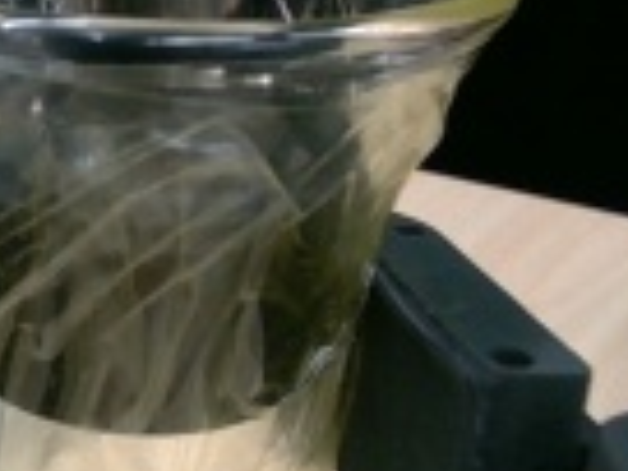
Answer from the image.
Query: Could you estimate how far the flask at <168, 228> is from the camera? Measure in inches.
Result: The camera is 2.7 in from the flask at <168, 228>.
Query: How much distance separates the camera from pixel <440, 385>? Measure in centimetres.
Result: I'd say 8.3 cm.
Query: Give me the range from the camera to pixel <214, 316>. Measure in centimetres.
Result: Roughly 7.5 cm from the viewpoint.
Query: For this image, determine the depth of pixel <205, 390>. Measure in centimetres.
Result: 7.8 cm, roughly.
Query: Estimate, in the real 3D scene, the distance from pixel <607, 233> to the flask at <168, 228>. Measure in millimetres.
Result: Approximately 477 mm.
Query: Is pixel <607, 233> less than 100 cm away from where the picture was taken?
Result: yes
